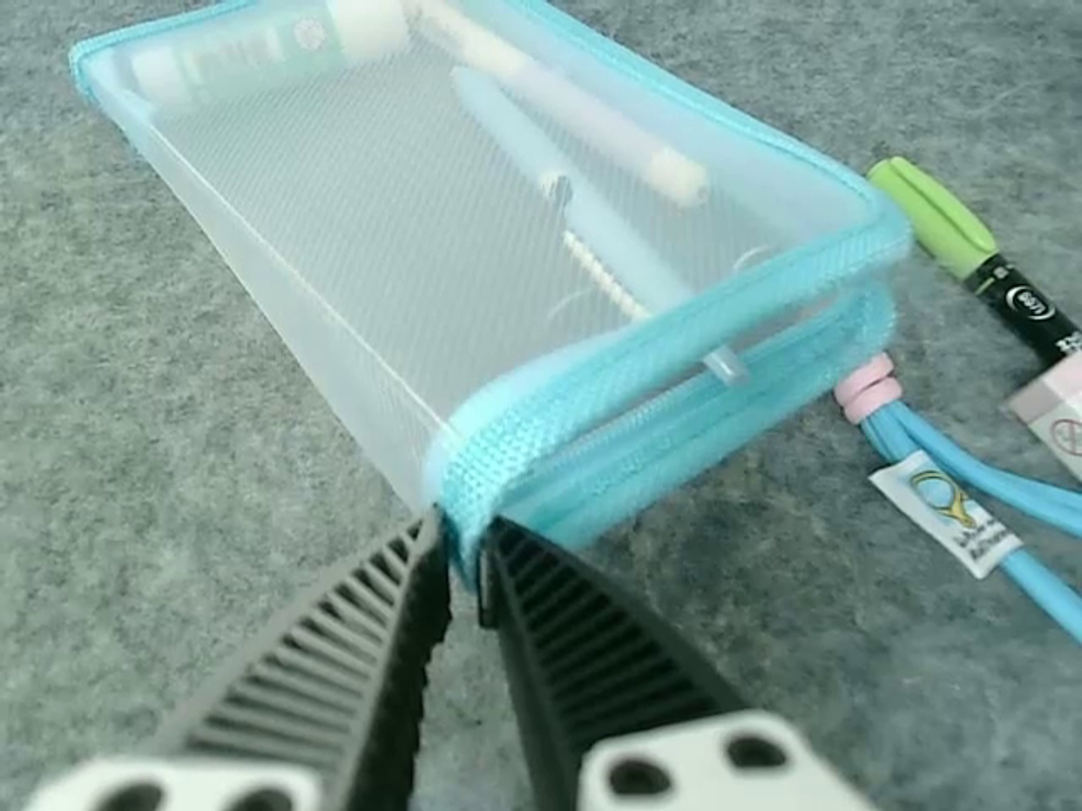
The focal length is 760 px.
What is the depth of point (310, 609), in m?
0.101
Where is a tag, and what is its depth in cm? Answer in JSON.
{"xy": [922, 490], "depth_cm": 16.7}
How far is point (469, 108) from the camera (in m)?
0.224
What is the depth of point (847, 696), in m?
0.156
